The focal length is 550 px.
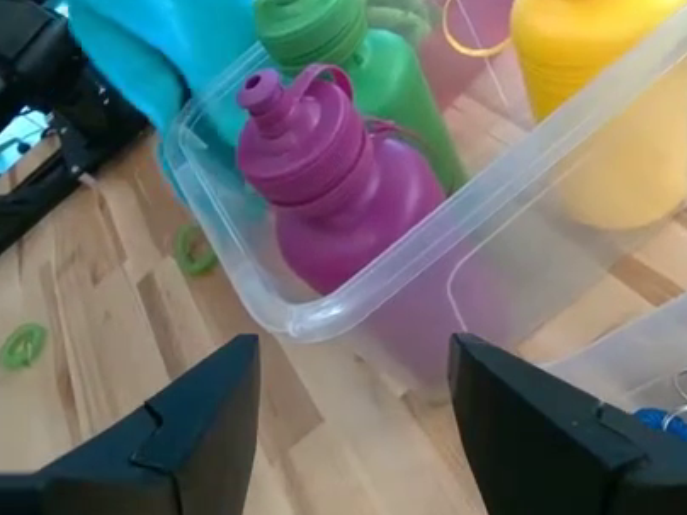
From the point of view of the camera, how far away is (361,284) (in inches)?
7.35

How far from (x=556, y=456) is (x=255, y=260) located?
16.5 cm

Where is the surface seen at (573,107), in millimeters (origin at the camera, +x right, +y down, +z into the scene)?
(75, -49, 186)

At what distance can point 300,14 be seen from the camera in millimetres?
232

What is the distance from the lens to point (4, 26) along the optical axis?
524 mm

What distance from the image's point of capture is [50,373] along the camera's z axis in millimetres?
478

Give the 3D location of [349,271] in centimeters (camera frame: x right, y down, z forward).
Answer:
(0.2, 0.5, 21.6)

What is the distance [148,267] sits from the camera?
19.46 inches

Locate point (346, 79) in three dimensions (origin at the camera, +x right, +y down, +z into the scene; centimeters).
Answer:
(0.1, -6.6, 20.6)

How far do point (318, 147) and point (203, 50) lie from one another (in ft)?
0.524

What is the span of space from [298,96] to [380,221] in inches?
2.23

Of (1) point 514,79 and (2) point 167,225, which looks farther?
(2) point 167,225

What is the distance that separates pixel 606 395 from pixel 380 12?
0.784 feet

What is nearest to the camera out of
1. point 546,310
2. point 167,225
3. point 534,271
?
point 534,271

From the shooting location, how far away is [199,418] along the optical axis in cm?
6.9

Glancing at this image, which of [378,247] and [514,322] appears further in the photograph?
[514,322]

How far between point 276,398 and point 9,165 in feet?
2.076

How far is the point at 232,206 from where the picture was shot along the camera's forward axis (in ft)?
0.843

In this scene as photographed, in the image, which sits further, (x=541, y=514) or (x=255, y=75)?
(x=255, y=75)

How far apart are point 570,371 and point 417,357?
0.259 feet

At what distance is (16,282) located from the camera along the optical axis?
59.0cm

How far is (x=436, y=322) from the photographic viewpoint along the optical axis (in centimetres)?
24.1

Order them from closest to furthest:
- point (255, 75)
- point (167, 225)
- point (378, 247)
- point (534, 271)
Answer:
point (255, 75) → point (378, 247) → point (534, 271) → point (167, 225)
